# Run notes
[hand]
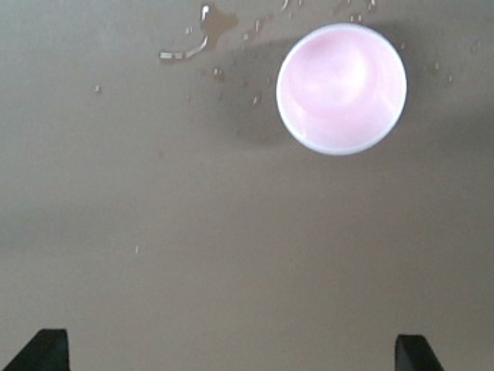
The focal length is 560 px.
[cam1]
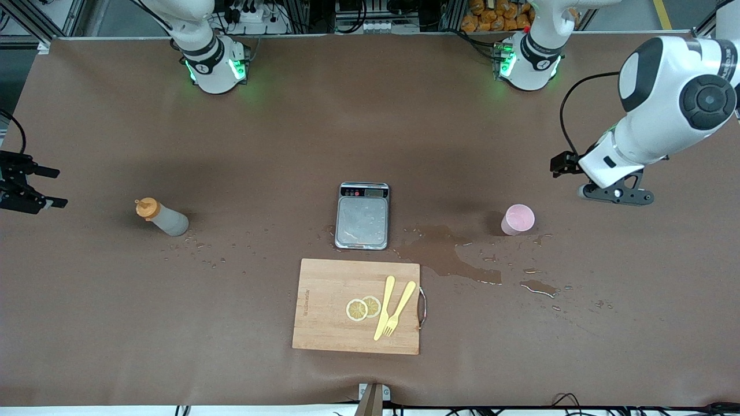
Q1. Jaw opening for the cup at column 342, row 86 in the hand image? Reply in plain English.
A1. 7.8 cm

